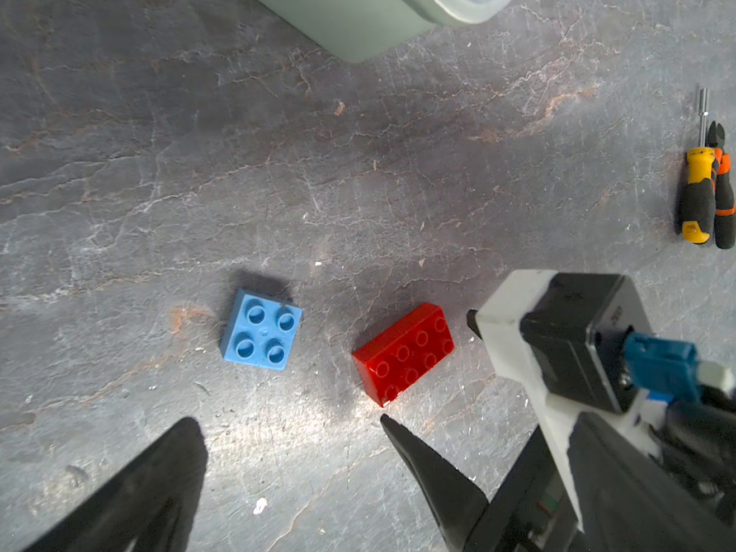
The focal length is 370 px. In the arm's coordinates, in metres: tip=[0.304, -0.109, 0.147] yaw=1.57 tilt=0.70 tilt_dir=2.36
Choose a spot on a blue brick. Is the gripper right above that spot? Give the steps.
Blue brick: at (261, 330)
Spot straight below the gripper: (269, 336)
Offset right in the image: about -0.004 m
Offset up in the image: about 0.003 m
Image right, in the arm's axes = (cos(yaw), sin(yaw)) = (cos(1.57), sin(1.57)) = (0.001, 1.000)
Image up, in the arm's axes = (-sin(yaw), cos(yaw)) = (-1.000, 0.001)
Move = offset right * image right + offset up * image up = -0.004 * (0.001, 1.000) + 0.003 * (-1.000, 0.001) = (-0.003, -0.004) m
Goal = tip + move = (0.304, -0.109) + (-0.003, -0.004) = (0.301, -0.113) m
Distance to move = sqrt((-0.003)^2 + (-0.004)^2) = 0.005 m
Lined up (within 0.02 m)? 0.005 < 0.02, so yes
